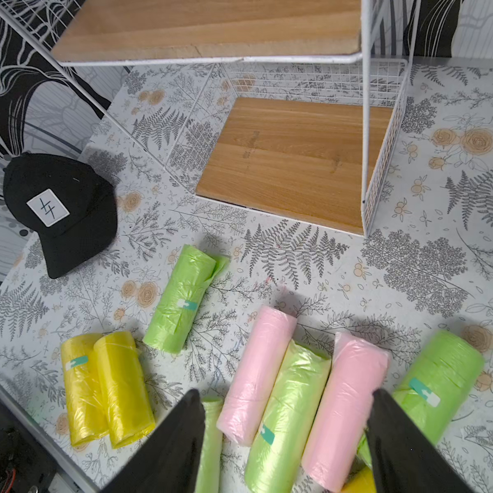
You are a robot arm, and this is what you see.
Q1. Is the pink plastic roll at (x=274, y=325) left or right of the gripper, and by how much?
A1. 0.015 metres to the left

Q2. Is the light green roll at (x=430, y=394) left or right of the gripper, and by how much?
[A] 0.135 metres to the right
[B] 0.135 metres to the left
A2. [A]

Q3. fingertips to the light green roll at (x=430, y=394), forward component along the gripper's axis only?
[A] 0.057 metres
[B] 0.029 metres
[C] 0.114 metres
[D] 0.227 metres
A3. [C]

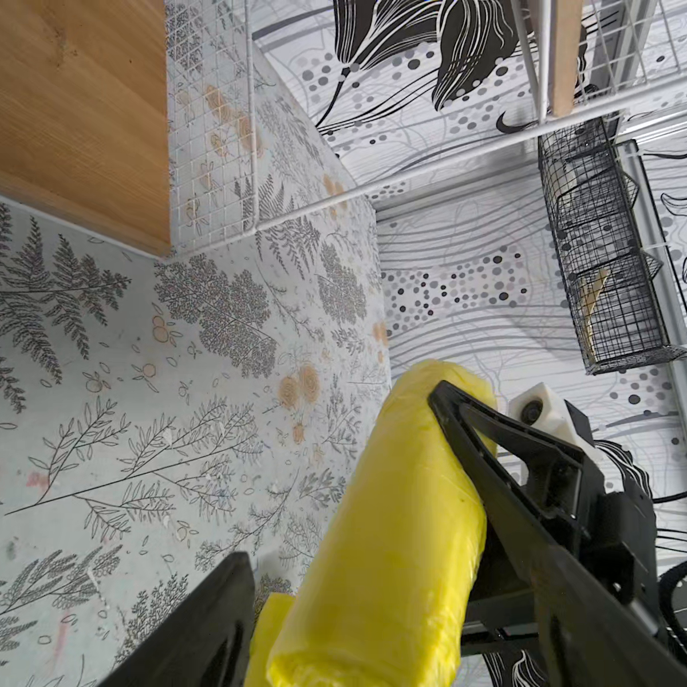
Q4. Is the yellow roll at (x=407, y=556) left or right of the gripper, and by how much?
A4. 0.005 metres to the right

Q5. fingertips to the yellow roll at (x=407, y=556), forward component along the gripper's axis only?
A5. 0.015 metres

